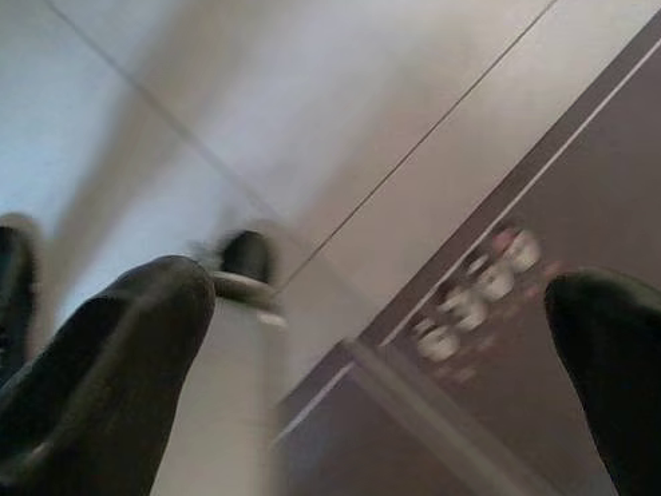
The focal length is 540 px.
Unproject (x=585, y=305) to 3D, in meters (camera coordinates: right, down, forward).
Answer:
(0.042, 0.010, 0.090)

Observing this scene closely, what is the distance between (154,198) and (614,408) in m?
0.590

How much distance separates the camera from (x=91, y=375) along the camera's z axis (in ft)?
0.208

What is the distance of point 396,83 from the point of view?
2.096 ft

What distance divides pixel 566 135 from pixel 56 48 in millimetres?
609

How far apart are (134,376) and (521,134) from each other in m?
0.658

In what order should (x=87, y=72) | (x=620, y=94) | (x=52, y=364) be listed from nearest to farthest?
(x=52, y=364)
(x=87, y=72)
(x=620, y=94)

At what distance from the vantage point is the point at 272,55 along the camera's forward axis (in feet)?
2.018

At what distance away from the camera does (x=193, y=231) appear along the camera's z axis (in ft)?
2.056

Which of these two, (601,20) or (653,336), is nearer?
(653,336)

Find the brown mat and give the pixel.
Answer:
(654, 187)

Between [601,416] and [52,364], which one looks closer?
[52,364]

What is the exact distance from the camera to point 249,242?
61.7 cm

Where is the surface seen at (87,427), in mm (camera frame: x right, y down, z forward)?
(-27, 20, 61)

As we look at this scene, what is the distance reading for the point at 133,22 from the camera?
0.592 meters

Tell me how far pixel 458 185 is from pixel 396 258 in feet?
0.385

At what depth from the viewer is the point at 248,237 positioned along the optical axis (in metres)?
0.623

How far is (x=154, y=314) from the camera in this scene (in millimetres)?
79
